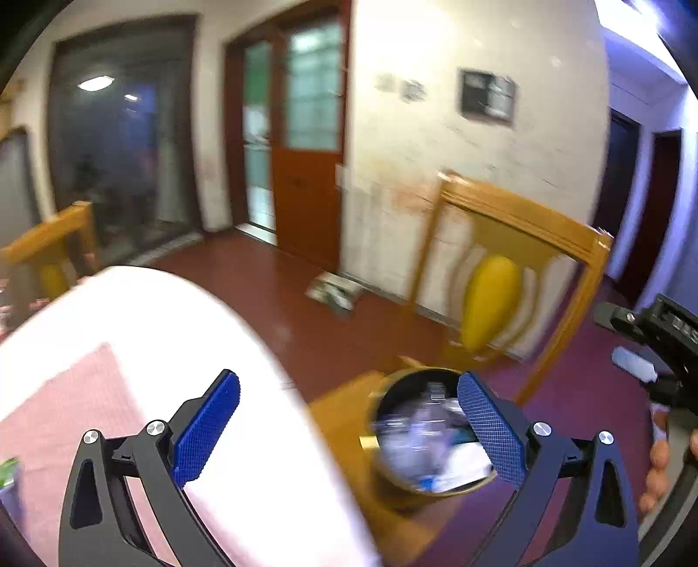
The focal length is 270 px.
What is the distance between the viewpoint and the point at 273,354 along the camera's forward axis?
1.343 meters

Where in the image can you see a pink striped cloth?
(66, 415)

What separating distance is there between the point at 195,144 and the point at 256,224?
1169mm

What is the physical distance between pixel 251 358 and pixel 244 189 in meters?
2.791

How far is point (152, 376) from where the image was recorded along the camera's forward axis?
27.2cm

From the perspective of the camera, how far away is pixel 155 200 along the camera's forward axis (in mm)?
2102

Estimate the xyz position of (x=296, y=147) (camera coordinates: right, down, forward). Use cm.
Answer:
(-41.7, -119.5, 191.8)

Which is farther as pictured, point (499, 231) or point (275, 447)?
point (499, 231)

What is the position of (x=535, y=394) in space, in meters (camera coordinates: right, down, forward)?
(0.997, 0.529, 1.099)

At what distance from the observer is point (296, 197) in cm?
189.1

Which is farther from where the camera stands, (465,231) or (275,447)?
(465,231)

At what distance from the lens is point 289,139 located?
191.9 cm

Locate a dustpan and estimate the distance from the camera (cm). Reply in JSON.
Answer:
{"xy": [334, 292], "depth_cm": 168.6}

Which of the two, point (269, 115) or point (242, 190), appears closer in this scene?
point (269, 115)

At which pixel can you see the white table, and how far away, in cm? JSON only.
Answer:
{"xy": [175, 327], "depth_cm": 35.1}

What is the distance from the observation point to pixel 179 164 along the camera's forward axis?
2.073 m

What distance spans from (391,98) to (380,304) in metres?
1.245

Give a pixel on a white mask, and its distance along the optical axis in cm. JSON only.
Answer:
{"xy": [463, 462], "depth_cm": 36.4}

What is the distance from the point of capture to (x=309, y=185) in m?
1.763

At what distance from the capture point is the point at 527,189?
3.111 feet

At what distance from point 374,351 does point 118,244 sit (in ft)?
8.527
